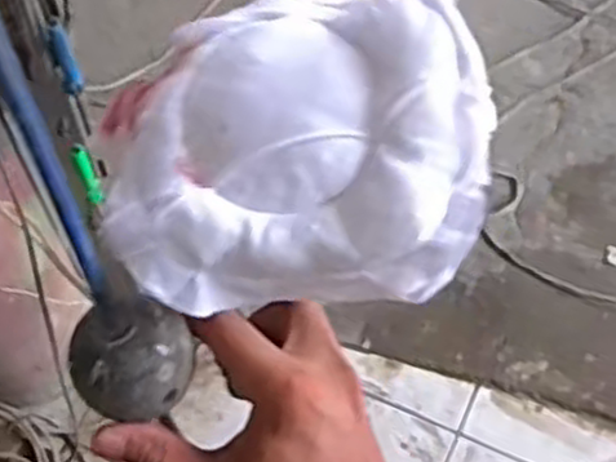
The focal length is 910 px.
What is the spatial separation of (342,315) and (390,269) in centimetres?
134.7

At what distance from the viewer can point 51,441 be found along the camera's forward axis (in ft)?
5.139

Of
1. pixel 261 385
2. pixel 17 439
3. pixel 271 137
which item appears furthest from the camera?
pixel 17 439

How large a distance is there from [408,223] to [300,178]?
4.5 cm

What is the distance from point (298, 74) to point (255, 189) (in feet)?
0.161

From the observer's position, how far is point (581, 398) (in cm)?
167.3

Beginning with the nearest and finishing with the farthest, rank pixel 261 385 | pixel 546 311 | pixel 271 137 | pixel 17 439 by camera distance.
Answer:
1. pixel 271 137
2. pixel 261 385
3. pixel 17 439
4. pixel 546 311

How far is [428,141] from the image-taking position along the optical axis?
0.356 meters

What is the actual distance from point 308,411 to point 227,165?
113 mm

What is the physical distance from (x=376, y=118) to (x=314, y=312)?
0.375ft

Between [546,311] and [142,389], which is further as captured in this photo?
[546,311]

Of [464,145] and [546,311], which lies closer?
[464,145]

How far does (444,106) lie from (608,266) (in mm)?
1544

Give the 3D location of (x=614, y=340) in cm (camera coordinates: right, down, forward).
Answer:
(55.6, 20.2, 172.4)

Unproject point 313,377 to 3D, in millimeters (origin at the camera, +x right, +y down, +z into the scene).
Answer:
(2, 64, 397)

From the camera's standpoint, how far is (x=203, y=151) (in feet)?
1.188

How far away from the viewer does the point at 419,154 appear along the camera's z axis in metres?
0.354

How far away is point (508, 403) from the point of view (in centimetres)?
165.5

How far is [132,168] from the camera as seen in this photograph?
1.232 feet

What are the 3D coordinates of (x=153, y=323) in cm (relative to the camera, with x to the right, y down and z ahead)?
(-6.7, 4.0, 38.9)

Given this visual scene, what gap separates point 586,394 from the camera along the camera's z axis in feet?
5.495

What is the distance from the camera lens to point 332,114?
357mm

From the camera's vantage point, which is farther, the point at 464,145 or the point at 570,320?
the point at 570,320
